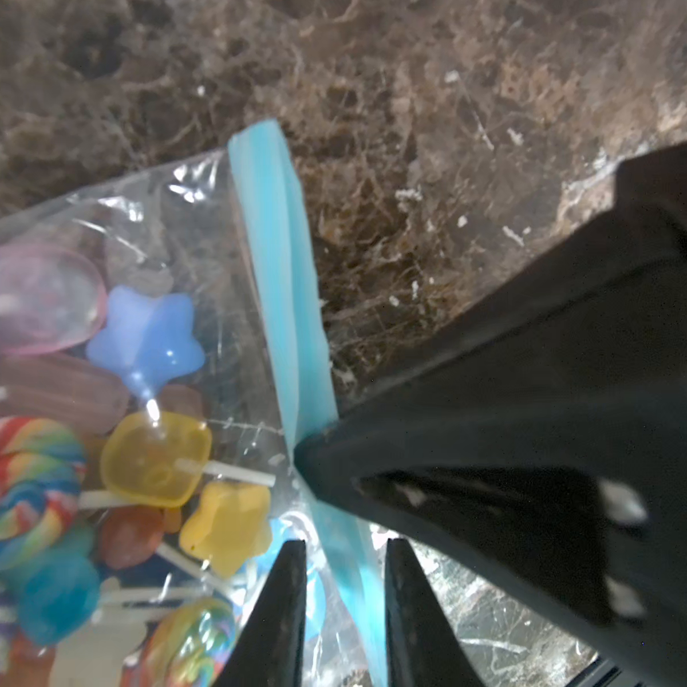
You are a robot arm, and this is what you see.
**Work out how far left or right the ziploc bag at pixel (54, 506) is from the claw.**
5.7 centimetres to the left

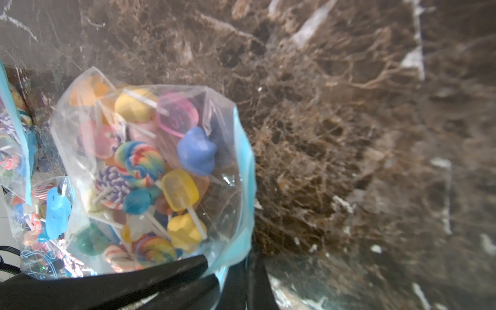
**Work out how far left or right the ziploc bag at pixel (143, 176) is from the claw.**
6.2 centimetres to the left

